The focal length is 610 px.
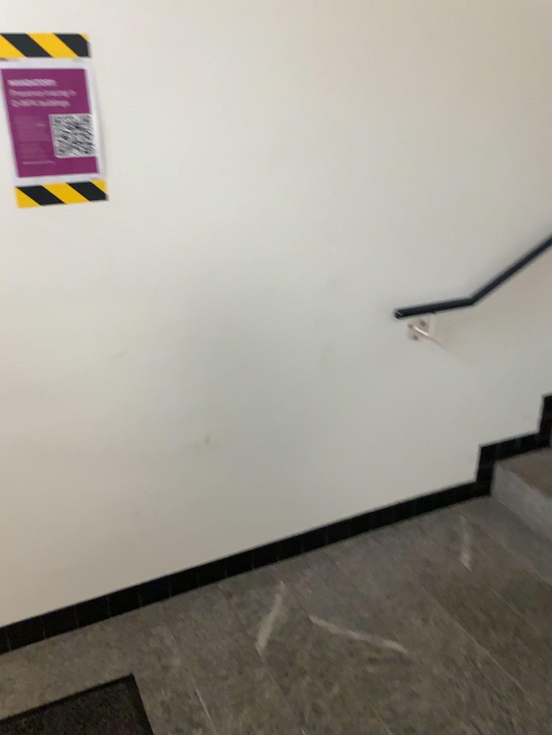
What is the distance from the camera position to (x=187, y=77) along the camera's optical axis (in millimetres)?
1521

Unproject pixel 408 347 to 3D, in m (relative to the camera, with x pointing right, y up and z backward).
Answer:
(0.46, 0.04, -2.14)

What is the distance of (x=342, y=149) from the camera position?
1.77 meters

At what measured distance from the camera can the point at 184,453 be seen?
1.88 metres

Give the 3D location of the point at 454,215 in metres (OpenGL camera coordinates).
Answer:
(0.59, 0.48, -2.03)

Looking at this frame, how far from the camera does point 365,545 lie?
88.7 inches

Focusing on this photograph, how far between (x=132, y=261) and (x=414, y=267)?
94 cm

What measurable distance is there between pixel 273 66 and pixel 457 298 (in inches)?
38.1

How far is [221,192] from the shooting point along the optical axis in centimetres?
166

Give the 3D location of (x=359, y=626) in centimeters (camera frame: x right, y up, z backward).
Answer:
(26, -82, -190)

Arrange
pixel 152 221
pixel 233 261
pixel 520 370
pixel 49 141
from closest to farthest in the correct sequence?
pixel 49 141 → pixel 152 221 → pixel 233 261 → pixel 520 370

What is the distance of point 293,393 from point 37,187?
97cm

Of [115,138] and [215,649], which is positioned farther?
[215,649]

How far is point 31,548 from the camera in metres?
1.75

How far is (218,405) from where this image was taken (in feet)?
6.15

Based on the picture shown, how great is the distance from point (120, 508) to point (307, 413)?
0.66 m

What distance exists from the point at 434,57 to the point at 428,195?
396 mm

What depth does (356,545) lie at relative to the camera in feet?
7.40

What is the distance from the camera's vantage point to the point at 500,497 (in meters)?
2.47

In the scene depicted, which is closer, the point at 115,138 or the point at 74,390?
the point at 115,138

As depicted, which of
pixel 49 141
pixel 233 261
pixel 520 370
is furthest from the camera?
pixel 520 370

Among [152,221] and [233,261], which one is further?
[233,261]

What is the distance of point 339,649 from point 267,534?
1.51ft
